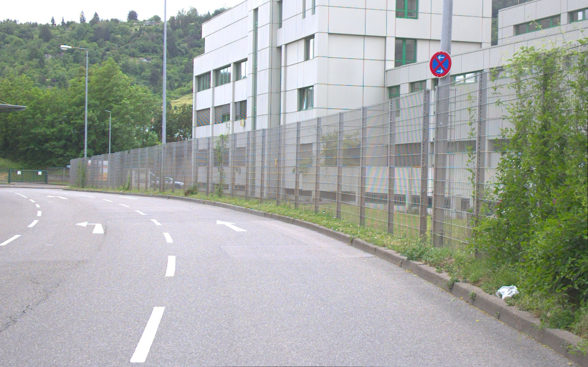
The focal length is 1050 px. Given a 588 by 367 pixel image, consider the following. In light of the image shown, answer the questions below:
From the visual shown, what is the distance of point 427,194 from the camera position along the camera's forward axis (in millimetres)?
16776

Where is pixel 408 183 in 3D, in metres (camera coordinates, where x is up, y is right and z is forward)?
(-0.07, 2.03, 18.25)

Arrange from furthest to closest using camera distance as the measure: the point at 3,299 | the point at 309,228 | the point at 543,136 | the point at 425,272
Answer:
the point at 309,228 → the point at 425,272 → the point at 3,299 → the point at 543,136

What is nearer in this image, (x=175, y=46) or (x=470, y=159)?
(x=470, y=159)

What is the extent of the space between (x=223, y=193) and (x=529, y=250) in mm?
31117

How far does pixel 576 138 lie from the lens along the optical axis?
1006 centimetres

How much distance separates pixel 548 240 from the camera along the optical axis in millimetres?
9376

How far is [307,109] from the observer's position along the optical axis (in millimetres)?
76590

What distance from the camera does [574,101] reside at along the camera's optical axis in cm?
1042

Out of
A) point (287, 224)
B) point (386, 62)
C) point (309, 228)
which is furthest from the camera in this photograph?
point (386, 62)

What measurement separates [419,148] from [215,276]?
16.1 ft

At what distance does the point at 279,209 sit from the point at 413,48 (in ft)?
148

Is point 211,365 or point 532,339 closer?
point 211,365

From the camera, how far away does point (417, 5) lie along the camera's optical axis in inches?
2987

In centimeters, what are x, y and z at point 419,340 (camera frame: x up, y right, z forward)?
(-139, 111, 915)

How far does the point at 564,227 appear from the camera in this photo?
9276mm

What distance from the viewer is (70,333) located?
9593 mm

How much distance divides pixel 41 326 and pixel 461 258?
20.2 ft

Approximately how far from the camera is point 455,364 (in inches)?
320

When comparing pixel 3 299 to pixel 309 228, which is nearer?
pixel 3 299

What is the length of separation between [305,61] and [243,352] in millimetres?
69118

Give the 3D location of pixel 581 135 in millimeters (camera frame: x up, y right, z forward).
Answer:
(426, 2770, 10031)

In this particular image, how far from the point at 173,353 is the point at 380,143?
12696 millimetres
